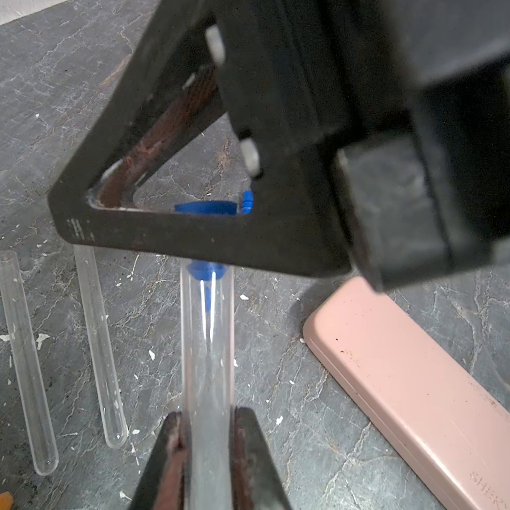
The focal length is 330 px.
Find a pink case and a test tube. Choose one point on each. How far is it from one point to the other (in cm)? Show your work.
Pink case: at (473, 454), depth ~ 20.6 cm
Test tube: at (41, 436), depth ~ 20.6 cm
Gap across the image ~ 27.4 cm
Depth gap = 20.6 - 20.6 = 0.0 cm
Total distance = sqrt(gap across the image**2 + depth gap**2) = sqrt(27.4**2 + 0.0**2) = 27.4 cm
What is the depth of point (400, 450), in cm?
22.3
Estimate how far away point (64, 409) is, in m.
0.219
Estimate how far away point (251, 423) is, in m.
0.086
